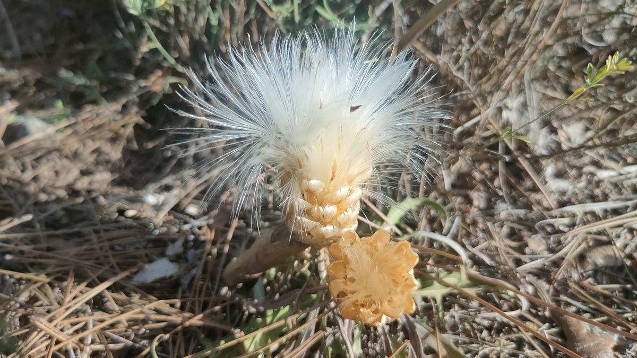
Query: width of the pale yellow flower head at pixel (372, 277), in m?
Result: The span of the pale yellow flower head at pixel (372, 277) from edge to edge is 0.023 m.
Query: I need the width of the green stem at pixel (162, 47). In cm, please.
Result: Edge to edge, the green stem at pixel (162, 47) spans 0.2 cm.
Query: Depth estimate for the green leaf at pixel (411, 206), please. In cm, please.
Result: The green leaf at pixel (411, 206) has a depth from the camera of 13.7 cm.
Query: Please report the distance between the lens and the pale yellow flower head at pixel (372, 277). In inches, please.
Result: The depth of the pale yellow flower head at pixel (372, 277) is 3.9 in.
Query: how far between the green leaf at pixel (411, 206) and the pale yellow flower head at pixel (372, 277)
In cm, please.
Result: As the crow flies, the green leaf at pixel (411, 206) to the pale yellow flower head at pixel (372, 277) is 4.4 cm.
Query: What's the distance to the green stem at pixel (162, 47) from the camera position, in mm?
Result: The distance between the lens and the green stem at pixel (162, 47) is 140 mm.
